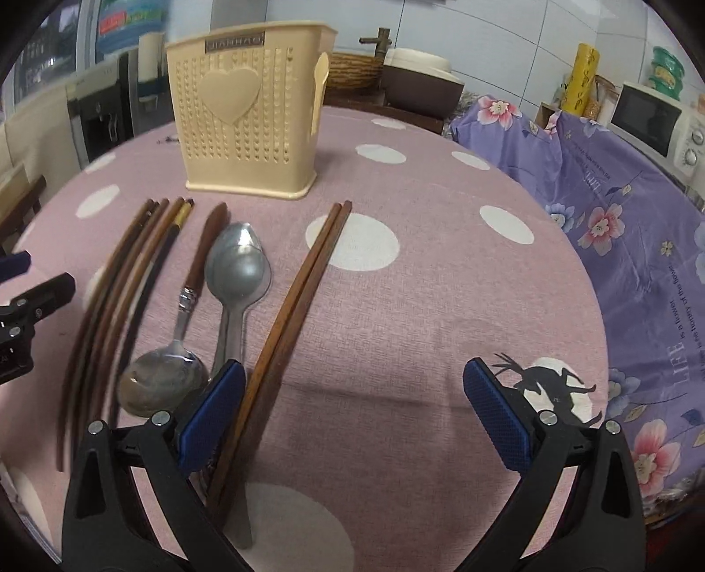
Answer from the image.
(1) What's the camera depth reading for point (180, 452)? Tell me briefly.
Solution: Point (180, 452) appears at a camera distance of 53 mm.
(2) Give me the range from the camera to point (315, 437). Tell me briefly.
Solution: Point (315, 437) has a depth from the camera of 107 mm.
(3) Need depth of point (483, 244) from the camera. Tell me briefly.
Solution: Along the camera's viewing axis, point (483, 244) is 227 mm out.
(4) What is the distance between the camera and point (392, 125)? Tell me briefly.
Solution: The depth of point (392, 125) is 471 mm.
(5) How much distance separates the camera from point (349, 253)? Tell me briefly.
Solution: The distance between the lens and point (349, 253) is 191 mm.
(6) depth from camera for point (364, 358)
Tell me briefly.
Solution: Point (364, 358) lies at roughly 138 mm from the camera.
